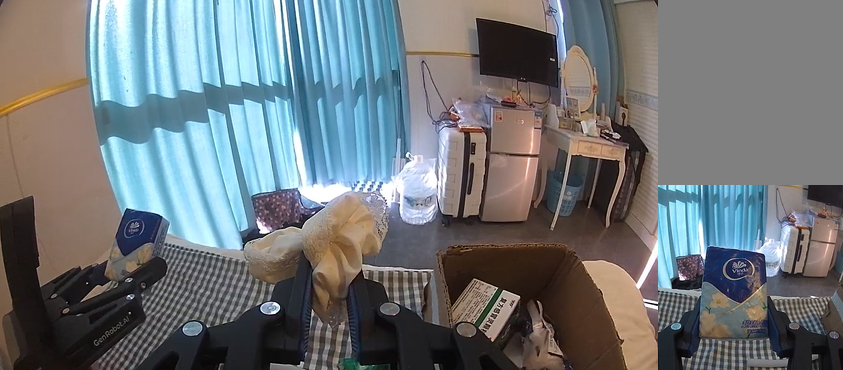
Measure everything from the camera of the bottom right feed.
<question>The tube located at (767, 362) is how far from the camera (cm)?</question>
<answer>30.5</answer>
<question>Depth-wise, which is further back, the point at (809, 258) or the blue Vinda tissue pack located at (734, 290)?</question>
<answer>point at (809, 258)</answer>
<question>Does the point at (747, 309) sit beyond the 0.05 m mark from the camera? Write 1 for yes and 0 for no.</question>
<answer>1</answer>
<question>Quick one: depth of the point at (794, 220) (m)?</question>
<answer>1.564</answer>
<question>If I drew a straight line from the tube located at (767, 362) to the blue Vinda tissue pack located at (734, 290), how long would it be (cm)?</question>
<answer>29.5</answer>
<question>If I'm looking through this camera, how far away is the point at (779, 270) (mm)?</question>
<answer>1912</answer>
